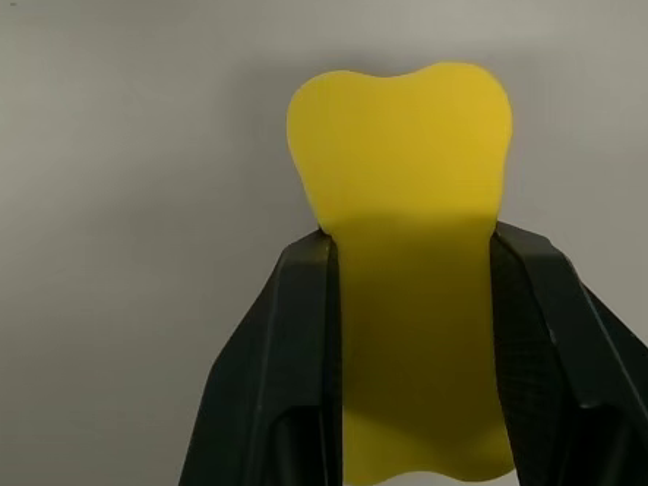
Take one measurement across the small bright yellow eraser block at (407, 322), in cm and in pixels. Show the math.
Physical size ≈ 6.1 cm
Edges: (397, 77), (413, 470)
Apparent size = √((413 − 397)² + (470 − 77)²) = 393 px
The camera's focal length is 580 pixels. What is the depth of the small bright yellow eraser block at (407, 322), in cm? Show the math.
Depth = focal length × physical size ÷ apparent size = 580 × 6.1 ÷ 393 = 9.0 cm
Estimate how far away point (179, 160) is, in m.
0.123
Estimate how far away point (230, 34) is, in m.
0.128
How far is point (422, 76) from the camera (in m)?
0.095
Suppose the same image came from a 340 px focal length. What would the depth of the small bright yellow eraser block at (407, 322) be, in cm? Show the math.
Depth = focal length × physical size ÷ apparent size = 340 × 6.1 ÷ 393 = 5.3 cm
